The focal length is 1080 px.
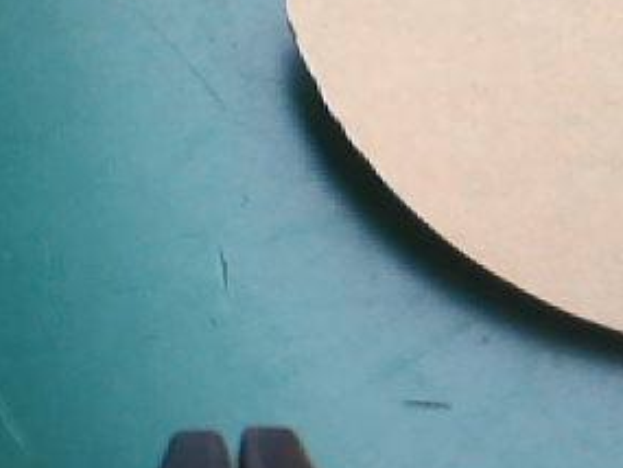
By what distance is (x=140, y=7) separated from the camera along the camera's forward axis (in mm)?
259

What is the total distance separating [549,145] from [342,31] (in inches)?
2.15

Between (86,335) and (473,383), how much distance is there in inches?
3.25

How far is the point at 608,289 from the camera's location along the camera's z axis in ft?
0.78

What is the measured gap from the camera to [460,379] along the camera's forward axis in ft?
0.76

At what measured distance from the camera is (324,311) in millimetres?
235

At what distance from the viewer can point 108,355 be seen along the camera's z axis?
0.23 meters

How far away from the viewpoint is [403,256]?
9.45 inches

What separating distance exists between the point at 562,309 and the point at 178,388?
0.08 m

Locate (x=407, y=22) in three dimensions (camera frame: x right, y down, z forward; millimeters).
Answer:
(23, -50, 259)

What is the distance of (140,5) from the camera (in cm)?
25.9

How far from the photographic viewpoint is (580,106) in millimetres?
253

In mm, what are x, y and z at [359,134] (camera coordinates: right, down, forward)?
(11, -23, 247)

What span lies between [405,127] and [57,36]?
3.37 inches

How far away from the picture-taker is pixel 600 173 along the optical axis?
24.7 cm

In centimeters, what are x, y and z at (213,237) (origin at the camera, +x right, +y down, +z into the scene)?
(-2.2, 0.1, 23.9)

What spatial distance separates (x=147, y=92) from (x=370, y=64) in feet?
0.17

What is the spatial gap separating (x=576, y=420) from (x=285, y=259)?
69 millimetres
